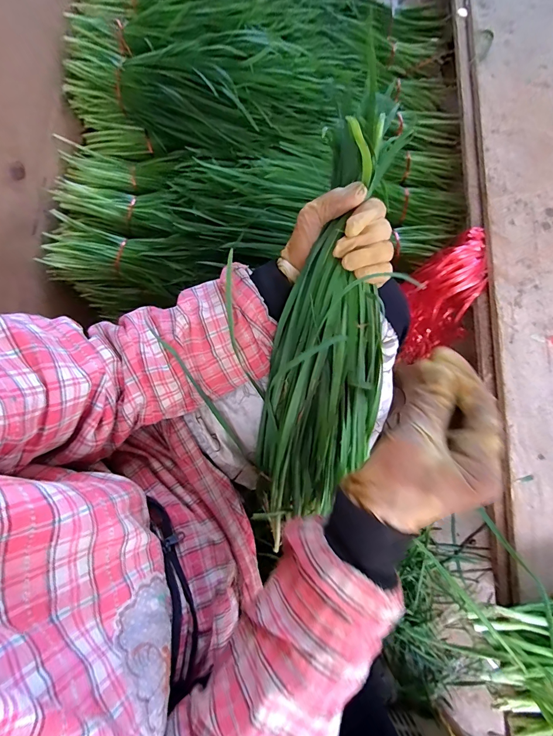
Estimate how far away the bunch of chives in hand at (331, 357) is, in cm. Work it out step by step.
Opposite edges: (345, 119), (278, 548)
Real size ≈ 39.4 cm
Size in the image = √((345 - 278)² + (548 - 119)²) = 434 px
Focal length ≈ 340 px
Distance from the camera = focal length × real size / size in the image = 340 × 39.4 / 434 = 30.9 cm
